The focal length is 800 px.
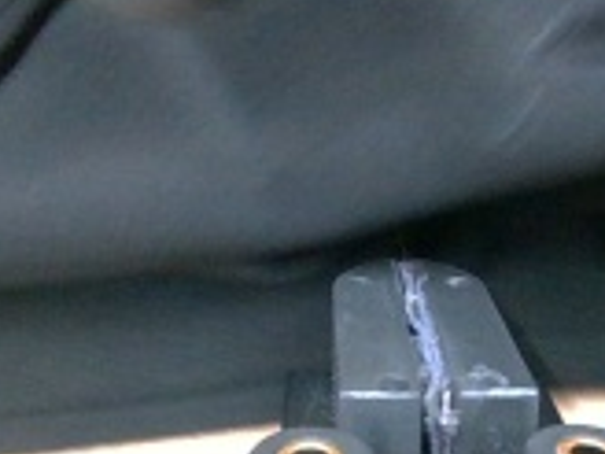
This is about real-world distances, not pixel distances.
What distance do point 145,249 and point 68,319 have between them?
0.093 feet

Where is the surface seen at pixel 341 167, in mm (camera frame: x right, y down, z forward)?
(5, -7, 101)

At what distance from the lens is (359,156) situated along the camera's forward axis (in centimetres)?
10.1

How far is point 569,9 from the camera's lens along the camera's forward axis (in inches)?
3.95

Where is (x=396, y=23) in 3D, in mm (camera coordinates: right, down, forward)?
(13, -27, 107)

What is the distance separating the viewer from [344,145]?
0.10 meters

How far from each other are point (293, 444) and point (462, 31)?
0.06 metres

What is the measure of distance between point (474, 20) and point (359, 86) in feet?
0.06

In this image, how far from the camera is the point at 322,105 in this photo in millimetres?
106

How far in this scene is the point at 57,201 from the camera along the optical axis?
0.11m

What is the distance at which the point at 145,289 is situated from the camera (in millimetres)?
126

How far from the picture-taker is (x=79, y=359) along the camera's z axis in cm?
12.5

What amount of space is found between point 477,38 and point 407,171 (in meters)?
0.02

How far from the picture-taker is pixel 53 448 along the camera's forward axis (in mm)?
120

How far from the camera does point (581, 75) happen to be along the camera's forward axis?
0.10 metres

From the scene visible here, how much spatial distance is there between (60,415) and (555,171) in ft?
0.26

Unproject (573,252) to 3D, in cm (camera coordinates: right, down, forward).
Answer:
(4.0, 0.4, 11.7)
